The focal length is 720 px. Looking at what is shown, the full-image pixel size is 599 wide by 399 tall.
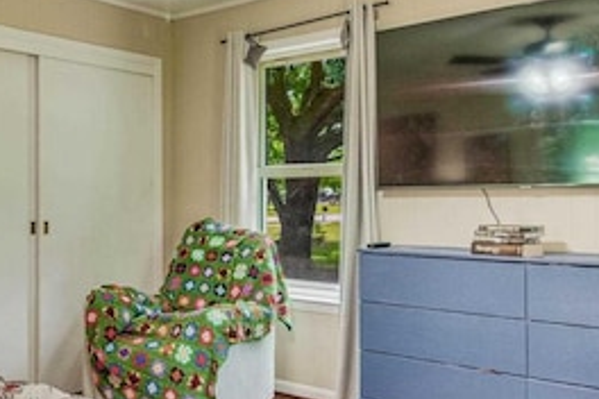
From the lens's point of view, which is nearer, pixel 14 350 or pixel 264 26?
pixel 14 350

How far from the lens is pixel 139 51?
4.61 meters

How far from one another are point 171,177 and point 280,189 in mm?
759

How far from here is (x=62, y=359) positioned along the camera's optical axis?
4.02m

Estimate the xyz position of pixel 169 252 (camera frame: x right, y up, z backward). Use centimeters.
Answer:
(-90, -37, -479)

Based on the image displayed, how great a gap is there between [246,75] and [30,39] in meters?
1.30

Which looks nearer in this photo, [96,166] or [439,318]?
[439,318]

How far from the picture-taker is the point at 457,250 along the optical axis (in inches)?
138

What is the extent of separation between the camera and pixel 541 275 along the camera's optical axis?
3.07 meters

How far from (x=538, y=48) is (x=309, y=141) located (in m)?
1.45

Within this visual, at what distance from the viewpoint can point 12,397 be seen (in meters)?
1.96

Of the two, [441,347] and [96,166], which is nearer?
[441,347]

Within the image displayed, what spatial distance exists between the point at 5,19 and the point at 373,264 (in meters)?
2.36

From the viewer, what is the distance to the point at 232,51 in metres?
4.45

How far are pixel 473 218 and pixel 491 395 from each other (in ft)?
3.01

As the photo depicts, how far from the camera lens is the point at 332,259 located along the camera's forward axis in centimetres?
442

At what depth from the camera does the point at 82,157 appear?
4165mm

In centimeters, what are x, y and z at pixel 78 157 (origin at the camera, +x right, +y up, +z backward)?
(-132, 25, -414)

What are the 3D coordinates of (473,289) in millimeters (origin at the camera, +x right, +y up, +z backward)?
(729, -396, -3230)

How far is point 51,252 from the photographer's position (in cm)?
396

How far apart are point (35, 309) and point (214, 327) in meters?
1.34
